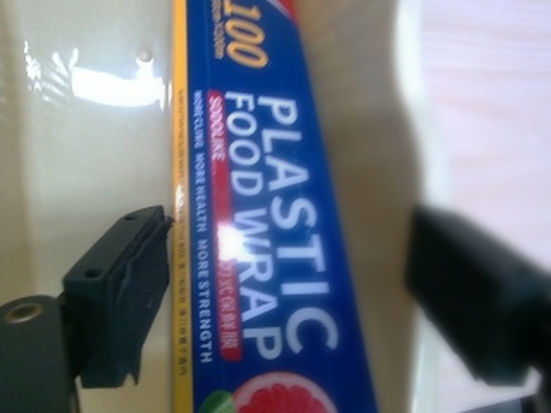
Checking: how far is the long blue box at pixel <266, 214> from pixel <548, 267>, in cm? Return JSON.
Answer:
{"answer_cm": 33.9}
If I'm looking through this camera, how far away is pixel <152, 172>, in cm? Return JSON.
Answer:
{"answer_cm": 22.1}
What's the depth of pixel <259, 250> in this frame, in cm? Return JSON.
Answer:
{"answer_cm": 11.1}
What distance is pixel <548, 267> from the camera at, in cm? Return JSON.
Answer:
{"answer_cm": 34.5}
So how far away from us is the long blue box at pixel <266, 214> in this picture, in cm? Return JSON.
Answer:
{"answer_cm": 11.5}
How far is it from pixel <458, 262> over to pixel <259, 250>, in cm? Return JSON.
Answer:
{"answer_cm": 5.3}
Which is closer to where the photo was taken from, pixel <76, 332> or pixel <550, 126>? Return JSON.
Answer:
{"answer": "pixel <76, 332>"}
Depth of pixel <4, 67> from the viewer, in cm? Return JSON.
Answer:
{"answer_cm": 17.9}
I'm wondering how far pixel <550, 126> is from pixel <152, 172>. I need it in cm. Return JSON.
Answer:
{"answer_cm": 31.8}
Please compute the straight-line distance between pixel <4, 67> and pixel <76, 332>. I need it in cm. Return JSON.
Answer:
{"answer_cm": 18.0}
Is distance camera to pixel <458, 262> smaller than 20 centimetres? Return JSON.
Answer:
{"answer": true}
